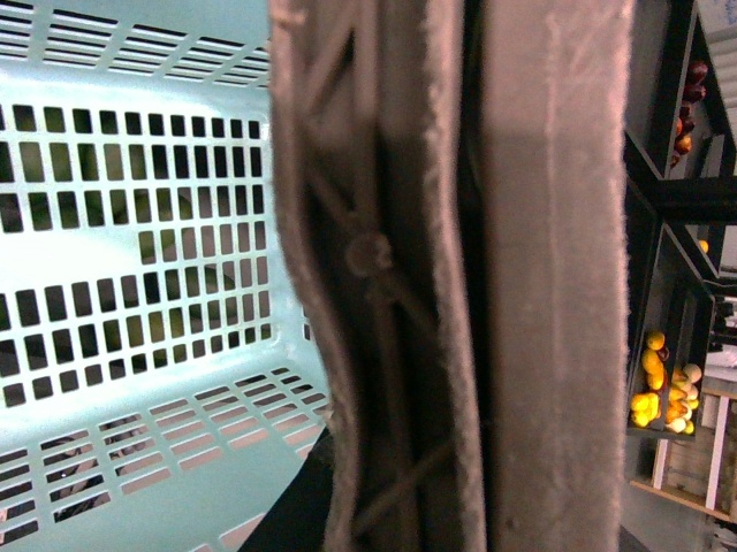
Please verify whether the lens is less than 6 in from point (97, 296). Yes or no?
No.
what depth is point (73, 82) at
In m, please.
0.250
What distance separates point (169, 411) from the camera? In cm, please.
29.6
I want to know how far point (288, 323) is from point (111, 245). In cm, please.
13.8
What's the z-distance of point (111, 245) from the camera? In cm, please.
27.9
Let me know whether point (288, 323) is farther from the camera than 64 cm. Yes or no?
No.
